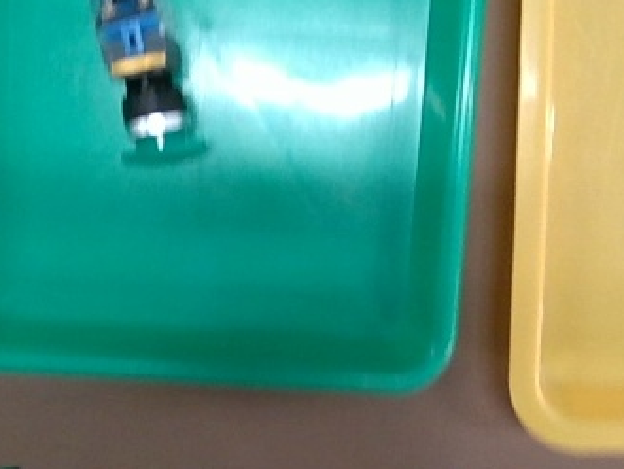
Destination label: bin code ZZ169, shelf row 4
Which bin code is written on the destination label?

The bin code on the label is ZZ169.

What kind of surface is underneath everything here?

A plain brown surface

Give the depth of point column 326, row 138 relative to the camera. Answer in cm.

roughly 35.4 centimeters

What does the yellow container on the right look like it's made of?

It seems to be made of smooth plastic.

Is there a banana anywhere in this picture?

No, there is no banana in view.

